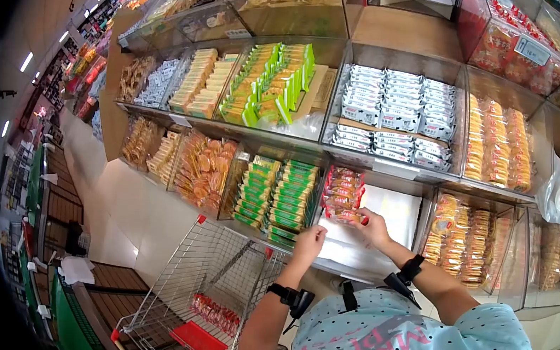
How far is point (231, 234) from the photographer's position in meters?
1.02

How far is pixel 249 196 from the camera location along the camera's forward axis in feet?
2.33

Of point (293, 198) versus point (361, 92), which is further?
point (293, 198)

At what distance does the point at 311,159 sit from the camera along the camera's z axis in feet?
2.23

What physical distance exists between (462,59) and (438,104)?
0.15 metres

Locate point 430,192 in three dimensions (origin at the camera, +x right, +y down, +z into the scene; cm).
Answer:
(40.1, 5.6, 48.4)

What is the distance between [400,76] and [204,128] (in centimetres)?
69.0

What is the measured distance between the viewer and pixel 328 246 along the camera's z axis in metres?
0.62

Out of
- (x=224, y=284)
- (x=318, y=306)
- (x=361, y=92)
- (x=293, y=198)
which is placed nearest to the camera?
(x=318, y=306)

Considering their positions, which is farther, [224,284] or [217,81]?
[224,284]

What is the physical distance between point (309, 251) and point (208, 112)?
0.45 m

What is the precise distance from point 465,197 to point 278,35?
0.79 meters

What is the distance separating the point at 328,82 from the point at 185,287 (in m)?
1.04

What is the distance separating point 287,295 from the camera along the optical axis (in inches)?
14.70

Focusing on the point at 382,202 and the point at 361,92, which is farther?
the point at 382,202

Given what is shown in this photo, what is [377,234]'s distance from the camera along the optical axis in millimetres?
441

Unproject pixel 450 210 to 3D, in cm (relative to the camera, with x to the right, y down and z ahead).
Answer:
(46.2, 11.1, 45.8)

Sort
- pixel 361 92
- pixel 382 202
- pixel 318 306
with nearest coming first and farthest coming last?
pixel 318 306 < pixel 361 92 < pixel 382 202

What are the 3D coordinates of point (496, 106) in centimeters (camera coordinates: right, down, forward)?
(59.0, -17.5, 34.9)

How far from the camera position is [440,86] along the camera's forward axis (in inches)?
16.06

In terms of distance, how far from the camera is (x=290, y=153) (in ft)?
2.33

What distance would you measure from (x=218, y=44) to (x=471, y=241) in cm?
109.5

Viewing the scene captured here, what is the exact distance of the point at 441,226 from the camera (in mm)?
473
